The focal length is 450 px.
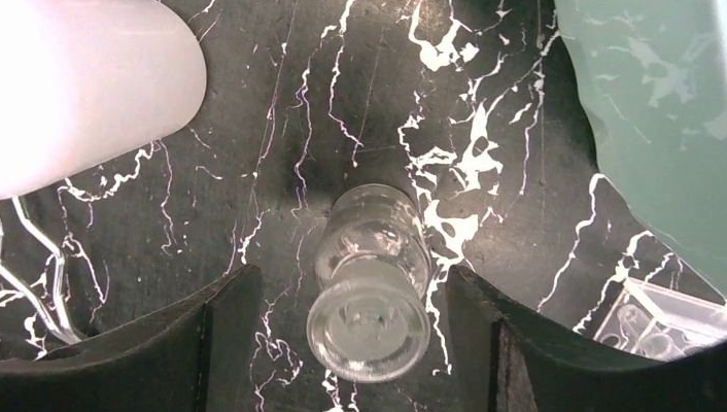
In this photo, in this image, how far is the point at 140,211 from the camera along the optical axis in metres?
0.22

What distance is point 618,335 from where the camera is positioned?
0.776 feet

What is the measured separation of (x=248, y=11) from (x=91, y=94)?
0.298 ft

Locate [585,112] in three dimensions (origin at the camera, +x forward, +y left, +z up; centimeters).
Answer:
(19.7, -9.9, 4.2)

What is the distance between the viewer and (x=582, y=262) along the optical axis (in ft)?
0.73

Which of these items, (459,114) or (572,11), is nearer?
(572,11)

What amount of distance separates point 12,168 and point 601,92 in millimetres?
201

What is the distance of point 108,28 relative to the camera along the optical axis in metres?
0.13

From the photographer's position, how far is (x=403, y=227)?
0.565ft

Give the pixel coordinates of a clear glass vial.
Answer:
(371, 292)

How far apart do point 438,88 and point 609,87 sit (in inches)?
2.76

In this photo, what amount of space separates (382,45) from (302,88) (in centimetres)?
4.0

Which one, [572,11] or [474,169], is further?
[474,169]

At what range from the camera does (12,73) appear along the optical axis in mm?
101

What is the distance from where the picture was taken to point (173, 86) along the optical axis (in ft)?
0.56

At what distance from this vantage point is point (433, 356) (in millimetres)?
246

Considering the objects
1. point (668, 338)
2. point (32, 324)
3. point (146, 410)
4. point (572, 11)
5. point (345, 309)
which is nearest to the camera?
point (146, 410)

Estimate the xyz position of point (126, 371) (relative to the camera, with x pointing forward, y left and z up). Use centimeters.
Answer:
(6.7, 3.6, -2.5)
